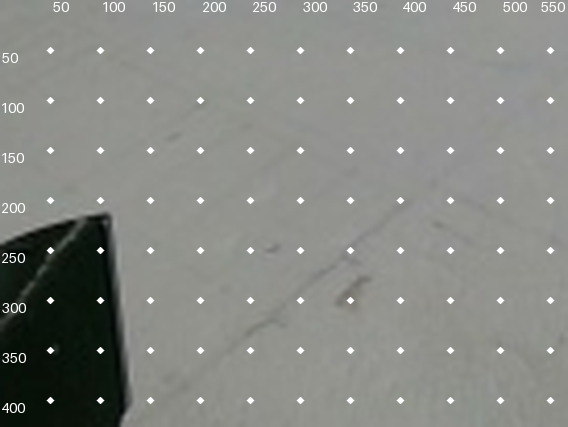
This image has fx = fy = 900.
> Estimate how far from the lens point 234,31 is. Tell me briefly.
It's 29.9 centimeters away.
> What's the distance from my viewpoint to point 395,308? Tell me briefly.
19.1 centimeters from the camera.
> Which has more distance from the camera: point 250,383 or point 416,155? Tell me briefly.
Probably point 416,155.
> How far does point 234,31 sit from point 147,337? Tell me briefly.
Straight line: 13.4 centimeters.
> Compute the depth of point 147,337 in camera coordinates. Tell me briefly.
19.7 centimeters or so.
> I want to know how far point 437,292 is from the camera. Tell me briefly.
Around 19.2 centimeters.
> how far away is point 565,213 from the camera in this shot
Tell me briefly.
20.4 centimeters, roughly.
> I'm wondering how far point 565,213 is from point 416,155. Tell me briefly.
Close to 4.3 centimeters.
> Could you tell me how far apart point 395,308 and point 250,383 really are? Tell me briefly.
They're about 3.5 centimeters apart.
